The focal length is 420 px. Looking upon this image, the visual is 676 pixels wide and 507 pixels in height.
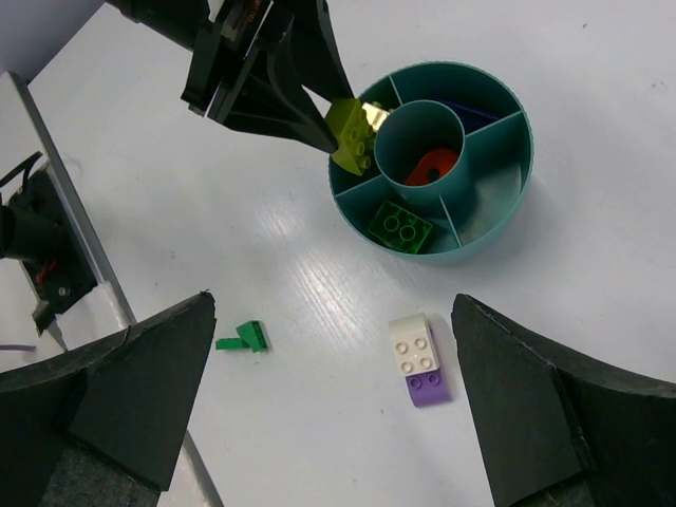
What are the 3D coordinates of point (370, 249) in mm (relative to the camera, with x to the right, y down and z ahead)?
(23, -1, 404)

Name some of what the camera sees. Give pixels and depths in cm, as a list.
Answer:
- purple-and-white brick [419,360]: 33.5 cm
- dark green brick [244,337]: 42.0 cm

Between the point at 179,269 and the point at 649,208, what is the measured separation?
0.463 metres

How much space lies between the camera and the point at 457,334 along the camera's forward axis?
14.4cm

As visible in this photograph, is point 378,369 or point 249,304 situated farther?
point 249,304

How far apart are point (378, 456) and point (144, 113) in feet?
1.605

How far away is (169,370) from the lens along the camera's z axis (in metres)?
0.113

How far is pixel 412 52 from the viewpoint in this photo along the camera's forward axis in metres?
0.420

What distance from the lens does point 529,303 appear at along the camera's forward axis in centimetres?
35.1

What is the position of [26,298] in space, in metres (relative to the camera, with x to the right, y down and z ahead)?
(-0.439, 0.065, 0.565)

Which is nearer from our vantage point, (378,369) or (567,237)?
(567,237)

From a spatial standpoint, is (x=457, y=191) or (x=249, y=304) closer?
(x=457, y=191)

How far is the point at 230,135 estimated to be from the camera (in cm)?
47.9

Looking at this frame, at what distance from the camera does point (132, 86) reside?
545mm

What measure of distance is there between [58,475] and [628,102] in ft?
1.418

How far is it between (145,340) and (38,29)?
2.398 feet

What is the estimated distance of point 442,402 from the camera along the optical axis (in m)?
0.363

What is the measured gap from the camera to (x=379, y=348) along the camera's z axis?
1.272 feet
